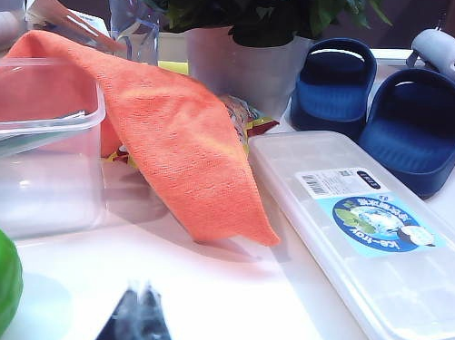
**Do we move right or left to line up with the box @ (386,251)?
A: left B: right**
B: right

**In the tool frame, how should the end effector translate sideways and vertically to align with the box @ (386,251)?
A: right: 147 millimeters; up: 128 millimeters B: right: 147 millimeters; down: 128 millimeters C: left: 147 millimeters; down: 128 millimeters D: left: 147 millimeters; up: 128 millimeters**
B: right: 147 millimeters; down: 128 millimeters

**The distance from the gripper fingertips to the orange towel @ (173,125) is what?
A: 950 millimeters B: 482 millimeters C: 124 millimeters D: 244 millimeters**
D: 244 millimeters

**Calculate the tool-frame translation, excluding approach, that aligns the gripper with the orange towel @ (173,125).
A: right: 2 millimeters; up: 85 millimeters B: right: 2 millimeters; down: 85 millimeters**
B: right: 2 millimeters; down: 85 millimeters

